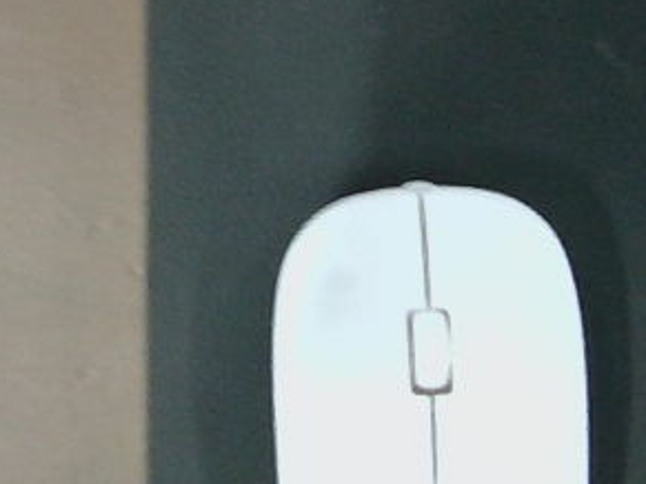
Q1. what depth is the spot at (407, 243) at
(in inches) Round it.
A1. I'd say 7 inches.

Q2. camera to the spot at (25, 449) distance pls
(in inches) Round it.
A2. I'd say 8 inches.

Q3. What's the camera depth reading for the spot at (256, 232) (inches)? Round it.
A3. Looks like 8 inches.

Q4. I'd like to know the distance between the spot at (25, 449) and the spot at (407, 243). (in inches) Round it.
A4. Somewhere around 4 inches.

Q5. How far does the camera sit from the spot at (336, 449) (inches)? Round it.
A5. About 7 inches from the camera.

Q6. Calculate the distance from the spot at (336, 449) to the spot at (256, 232). (in inches) Round it.
A6. ~2 inches

Q7. How far into the scene is the spot at (9, 336), counting from the camera (inches)? Round it.
A7. 8 inches.

